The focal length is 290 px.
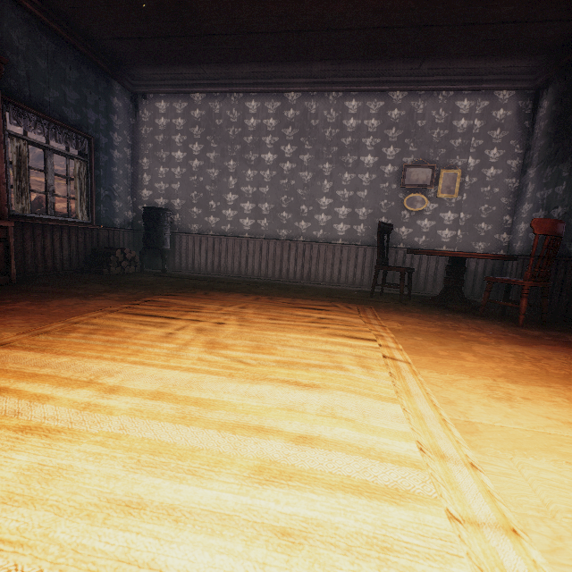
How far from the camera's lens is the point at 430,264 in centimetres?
562

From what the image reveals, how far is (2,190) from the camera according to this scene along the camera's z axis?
356 centimetres

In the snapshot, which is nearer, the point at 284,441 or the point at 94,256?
the point at 284,441

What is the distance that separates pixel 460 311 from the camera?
156 inches

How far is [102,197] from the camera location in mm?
5652

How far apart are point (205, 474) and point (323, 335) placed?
1.53m

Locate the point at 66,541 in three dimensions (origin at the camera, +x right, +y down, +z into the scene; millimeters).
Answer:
(-483, 562, 630)

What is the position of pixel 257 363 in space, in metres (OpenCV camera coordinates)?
(-0.16, 0.44, 1.65)

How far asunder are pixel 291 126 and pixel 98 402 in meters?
5.96

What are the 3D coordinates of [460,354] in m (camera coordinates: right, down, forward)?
(1.34, 0.53, 2.20)

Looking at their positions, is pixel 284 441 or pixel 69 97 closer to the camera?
pixel 284 441

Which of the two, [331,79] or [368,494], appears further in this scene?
[331,79]

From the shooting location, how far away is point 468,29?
4051 mm

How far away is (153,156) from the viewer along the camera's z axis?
629 cm

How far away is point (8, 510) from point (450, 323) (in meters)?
3.53

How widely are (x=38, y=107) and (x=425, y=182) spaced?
6553 millimetres

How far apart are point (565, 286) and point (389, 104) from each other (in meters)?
4.21

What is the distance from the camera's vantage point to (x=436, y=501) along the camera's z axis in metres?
0.79

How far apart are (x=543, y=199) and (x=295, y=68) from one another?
478 cm

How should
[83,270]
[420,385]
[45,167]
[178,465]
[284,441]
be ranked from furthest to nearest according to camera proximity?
1. [83,270]
2. [45,167]
3. [420,385]
4. [284,441]
5. [178,465]

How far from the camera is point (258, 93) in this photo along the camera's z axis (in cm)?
578

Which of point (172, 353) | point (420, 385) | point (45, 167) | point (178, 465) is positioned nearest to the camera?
point (178, 465)

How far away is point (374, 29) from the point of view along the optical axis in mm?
4176
